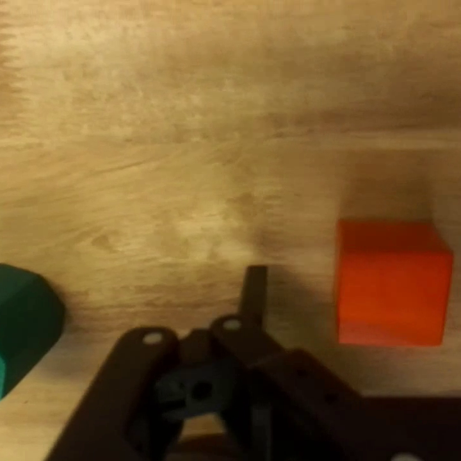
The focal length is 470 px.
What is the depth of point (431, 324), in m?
0.137
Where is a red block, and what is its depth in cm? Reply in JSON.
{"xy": [396, 258], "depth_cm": 13.2}
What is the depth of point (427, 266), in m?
0.132
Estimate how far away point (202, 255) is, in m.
0.170
